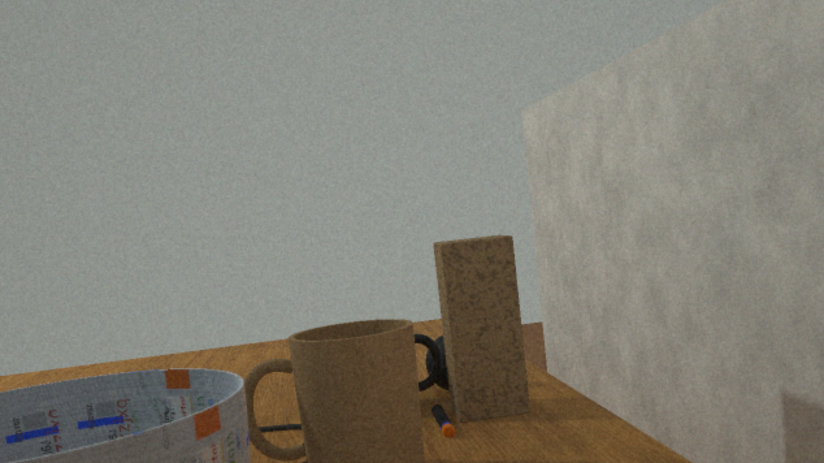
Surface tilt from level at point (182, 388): 88 deg
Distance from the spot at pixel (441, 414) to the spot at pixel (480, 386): 4 centimetres
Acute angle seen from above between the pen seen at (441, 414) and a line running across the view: 84 deg
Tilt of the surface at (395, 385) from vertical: 2 deg
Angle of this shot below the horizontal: 1 deg
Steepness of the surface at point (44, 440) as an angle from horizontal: 86 deg
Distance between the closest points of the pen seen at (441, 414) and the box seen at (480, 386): 1 centimetre
